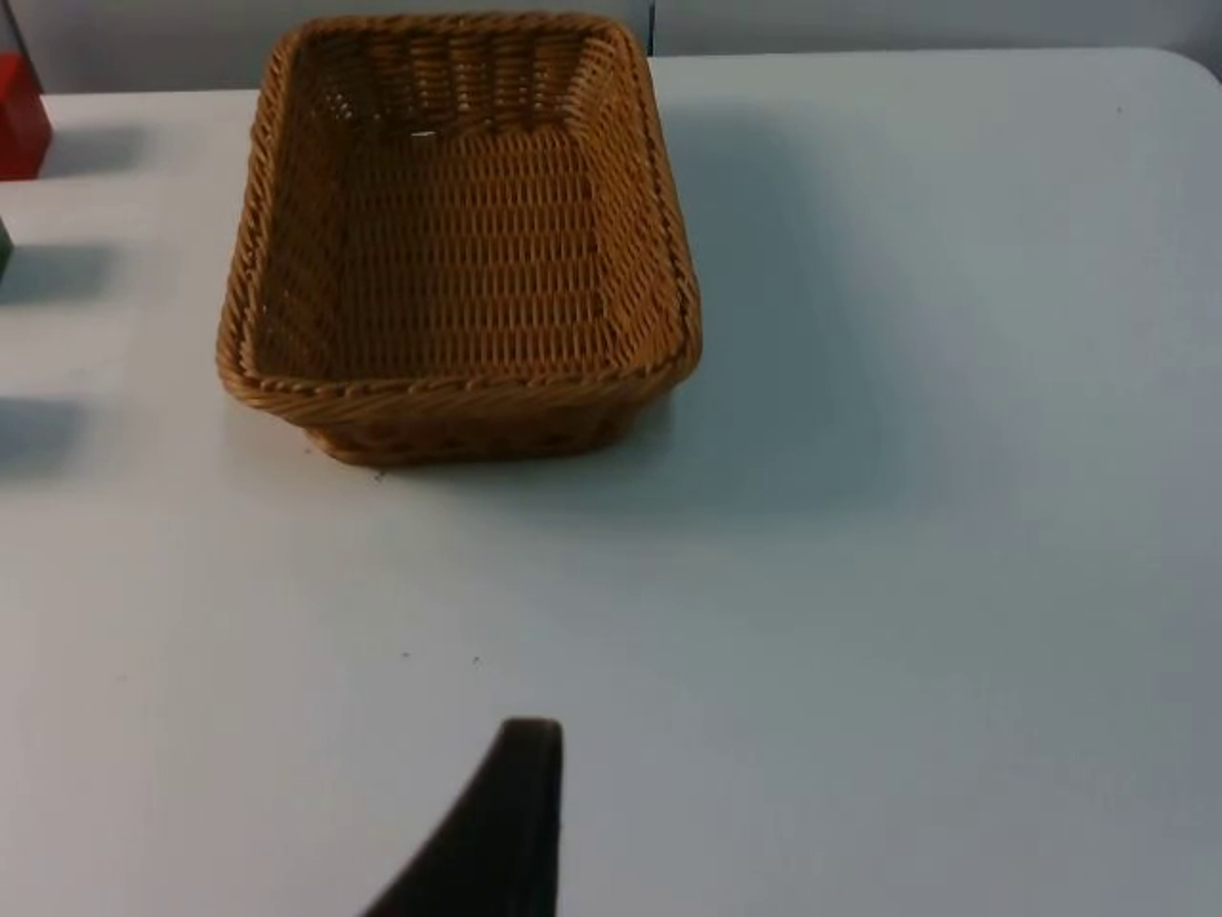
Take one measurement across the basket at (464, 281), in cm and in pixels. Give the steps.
True span ~ 19.6 cm
Edges: (238, 244), (685, 233)
Span in the image = sqrt((685 - 238)**2 + (244 - 233)**2) = 447 px
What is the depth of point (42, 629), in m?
0.457
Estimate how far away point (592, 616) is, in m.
0.465
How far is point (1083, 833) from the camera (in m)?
0.408
